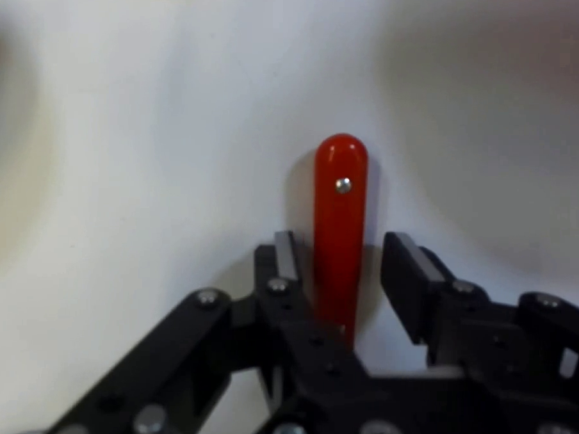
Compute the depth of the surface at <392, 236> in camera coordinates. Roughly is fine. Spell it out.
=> seventeen centimetres
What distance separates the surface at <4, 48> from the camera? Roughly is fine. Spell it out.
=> fifteen centimetres
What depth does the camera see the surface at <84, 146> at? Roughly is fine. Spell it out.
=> sixteen centimetres
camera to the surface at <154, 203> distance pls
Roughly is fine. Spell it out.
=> seventeen centimetres
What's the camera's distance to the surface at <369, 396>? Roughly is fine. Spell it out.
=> eight centimetres
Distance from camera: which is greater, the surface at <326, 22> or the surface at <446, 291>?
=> the surface at <326, 22>
